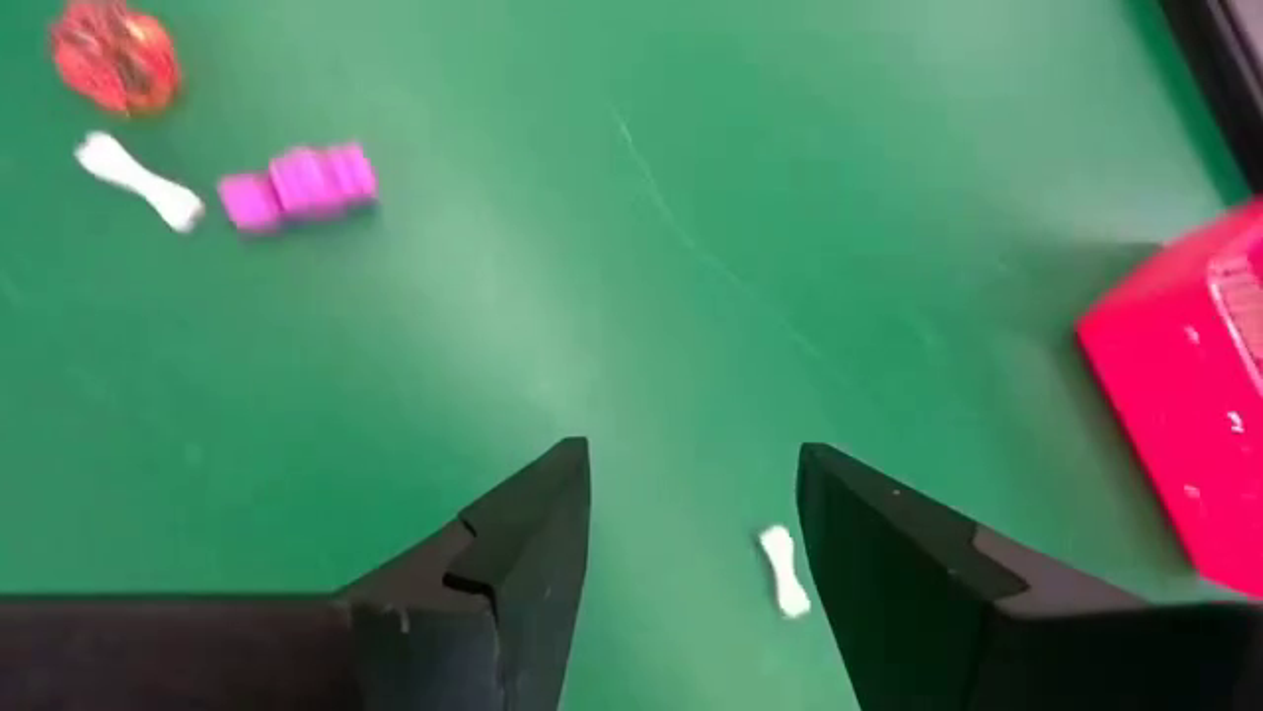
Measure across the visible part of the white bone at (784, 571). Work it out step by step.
Physical size: about 3.1 cm
Endpoints: (770, 525), (799, 617)
Size in the image = sqrt((799 - 770)^2 + (617 - 525)^2) = 96 px
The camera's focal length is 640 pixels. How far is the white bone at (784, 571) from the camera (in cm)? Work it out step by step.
Depth = focal length * physical size / size in the image = 640 * 3.1 / 96 = 20.7 cm
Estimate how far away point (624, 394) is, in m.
0.191
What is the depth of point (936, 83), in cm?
25.2
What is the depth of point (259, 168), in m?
0.163
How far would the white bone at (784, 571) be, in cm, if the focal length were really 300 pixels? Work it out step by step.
Depth = focal length * physical size / size in the image = 300 * 3.1 / 96 = 9.7 cm
